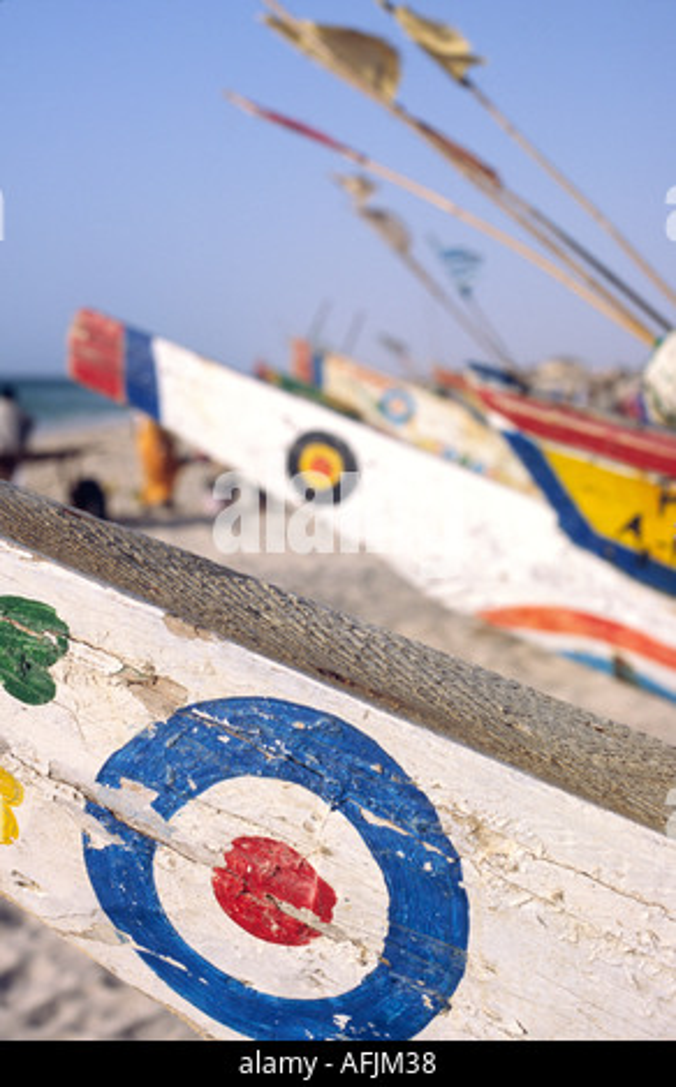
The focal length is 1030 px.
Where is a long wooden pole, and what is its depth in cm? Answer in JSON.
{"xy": [447, 209], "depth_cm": 418.9}
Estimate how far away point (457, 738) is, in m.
1.628
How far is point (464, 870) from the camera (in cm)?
164.8
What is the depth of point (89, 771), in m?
1.734
